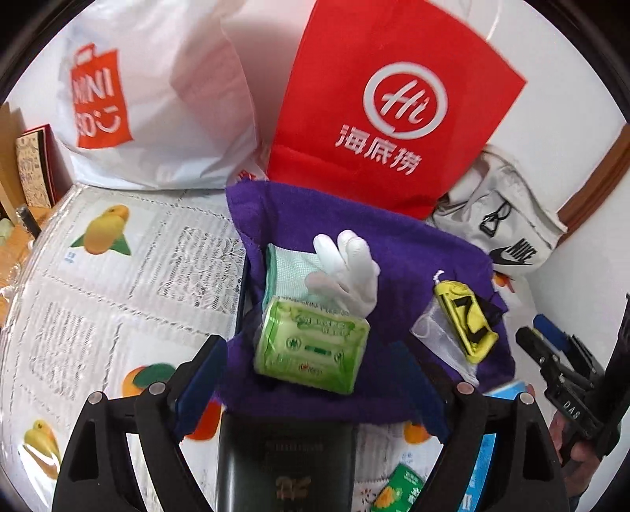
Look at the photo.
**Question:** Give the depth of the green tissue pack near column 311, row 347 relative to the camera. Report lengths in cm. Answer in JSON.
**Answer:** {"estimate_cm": 15.1}

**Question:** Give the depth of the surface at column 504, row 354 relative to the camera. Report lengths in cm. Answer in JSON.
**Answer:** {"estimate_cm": 23.0}

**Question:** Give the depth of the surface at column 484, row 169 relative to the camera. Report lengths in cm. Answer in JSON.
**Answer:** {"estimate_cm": 25.1}

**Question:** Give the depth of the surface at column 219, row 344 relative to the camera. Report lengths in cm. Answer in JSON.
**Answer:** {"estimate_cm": 10.2}

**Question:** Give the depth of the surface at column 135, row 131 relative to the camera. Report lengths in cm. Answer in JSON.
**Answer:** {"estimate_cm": 13.0}

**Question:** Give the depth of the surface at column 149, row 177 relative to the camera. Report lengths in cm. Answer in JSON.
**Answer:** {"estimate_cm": 18.5}

